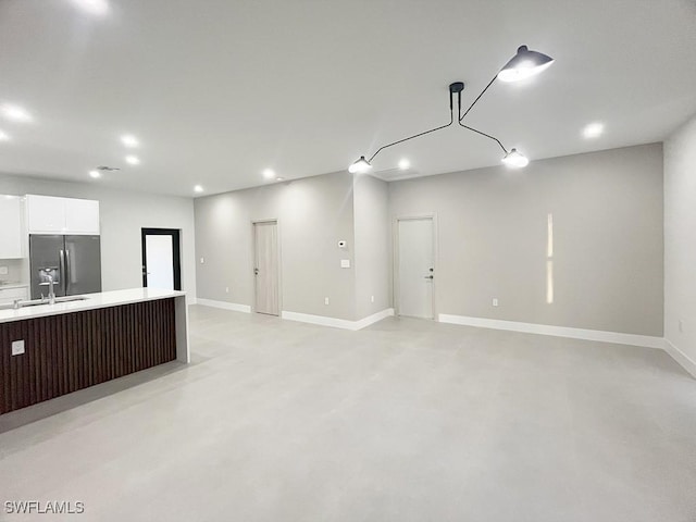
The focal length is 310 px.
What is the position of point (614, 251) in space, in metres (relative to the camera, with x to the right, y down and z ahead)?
(3.93, -0.14, 4.60)

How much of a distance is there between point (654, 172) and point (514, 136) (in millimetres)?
2191

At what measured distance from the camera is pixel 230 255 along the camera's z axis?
758 cm

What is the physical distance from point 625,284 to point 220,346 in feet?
19.9

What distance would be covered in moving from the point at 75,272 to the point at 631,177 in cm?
921

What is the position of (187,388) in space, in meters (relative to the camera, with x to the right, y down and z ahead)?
(-1.71, 1.36, 3.33)

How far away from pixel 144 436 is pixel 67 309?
1550mm

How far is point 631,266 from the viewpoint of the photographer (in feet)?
14.8

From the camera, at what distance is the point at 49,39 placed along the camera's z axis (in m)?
1.97

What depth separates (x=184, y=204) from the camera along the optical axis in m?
8.16

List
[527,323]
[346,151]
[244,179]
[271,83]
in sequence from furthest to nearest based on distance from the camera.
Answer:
1. [244,179]
2. [527,323]
3. [346,151]
4. [271,83]

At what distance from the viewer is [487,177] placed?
219 inches

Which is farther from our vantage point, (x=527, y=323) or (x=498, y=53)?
(x=527, y=323)

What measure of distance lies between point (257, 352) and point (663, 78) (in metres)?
5.14

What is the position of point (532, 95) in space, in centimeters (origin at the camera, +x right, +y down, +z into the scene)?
(166, -149, 281)

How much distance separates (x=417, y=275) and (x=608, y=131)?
11.9 ft

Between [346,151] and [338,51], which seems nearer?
[338,51]

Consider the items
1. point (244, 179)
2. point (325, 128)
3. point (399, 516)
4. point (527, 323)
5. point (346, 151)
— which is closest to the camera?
point (399, 516)

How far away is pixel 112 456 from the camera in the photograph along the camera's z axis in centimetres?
224

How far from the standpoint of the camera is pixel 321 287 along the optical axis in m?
6.02

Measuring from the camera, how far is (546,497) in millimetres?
1836

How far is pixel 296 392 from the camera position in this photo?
127 inches

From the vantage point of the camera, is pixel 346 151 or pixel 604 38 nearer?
pixel 604 38
